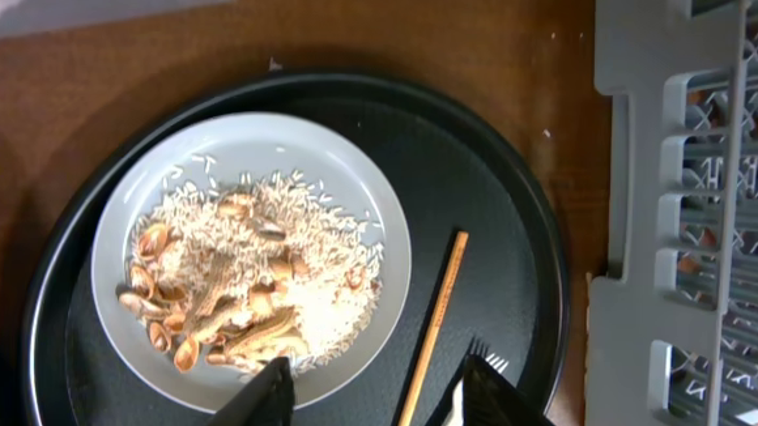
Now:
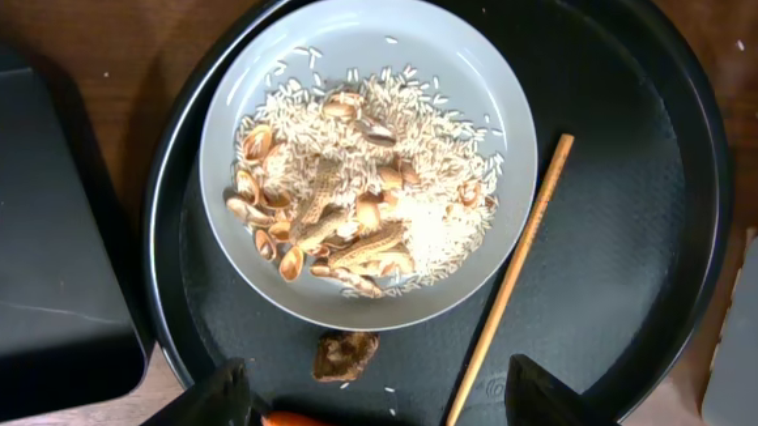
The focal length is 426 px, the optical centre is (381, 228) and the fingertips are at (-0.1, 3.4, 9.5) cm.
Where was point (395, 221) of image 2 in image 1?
[287, 307]
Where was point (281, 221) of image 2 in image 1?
[176, 313]
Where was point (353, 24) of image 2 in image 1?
[246, 135]
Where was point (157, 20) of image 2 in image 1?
[27, 153]
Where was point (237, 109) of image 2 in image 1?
[133, 208]
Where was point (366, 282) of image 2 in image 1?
[263, 367]
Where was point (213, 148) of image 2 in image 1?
[107, 245]
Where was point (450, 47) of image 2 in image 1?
[331, 155]
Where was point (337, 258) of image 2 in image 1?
[233, 345]
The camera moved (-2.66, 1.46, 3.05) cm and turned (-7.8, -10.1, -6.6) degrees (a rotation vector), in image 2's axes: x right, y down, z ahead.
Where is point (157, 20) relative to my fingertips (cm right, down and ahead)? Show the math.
Same point in image 1: (27, 153)
Lens distortion: small
Corrected for the turn = (27, 153) rotated by (7.8, 10.1, 6.6) degrees = (141, 70)
Shift in y = 70 − 20 = 50 px
Pixels from centre = 70 − 228 = -158 px
Depth = (focal length × move down − pixels from centre × move ahead) / shift = (426 × 1.46 − (-158) × 3.05) / 50 = (621.96 − (-481.9)) / 50 = 1103.86 / 50 = 22.1 cm
Right of the camera ≈ -11.8 cm
Down from the camera ≈ -10.9 cm
From the fingertips = (right, down, depth) − fingertips = (-11.8, -10.9, 22.1) − (-0.1, 3.4, 9.5) = (-11.7, -14.3, 12.6) cm
Would closing now pinch that exact spot? no
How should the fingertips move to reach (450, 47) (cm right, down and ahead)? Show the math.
Same point in image 1: (331, 155)
Lens distortion: small
Corrected for the turn = (331, 155) rotated by (7.8, 10.1, 6.6) degrees = (418, 93)
Shift in y = 93 − 47 = 46 px
Pixels from centre = 93 − 228 = -135 px
Depth = (focal length × move down − pixels from centre × move ahead) / shift = (426 × 1.46 − (-135) × 3.05) / 46 = (621.96 − (-411.75)) / 46 = 1033.71 / 46 = 22.5 cm
Right of the camera = (x − centre x) × depth / focal length = (450 − 381) × 22.5 / 426 = 3.6 cm
Down from the camera = (y − centre y) × depth / focal length = (47 − 228) × 22.5 / 426 = -9.6 cm
From the fingertips = (right, down, depth) − fingertips = (3.6, -9.6, 22.5) − (-0.1, 3.4, 9.5) = (3.7, -13.0, 13.0) cm
Would closing now pinch that exact spot? no
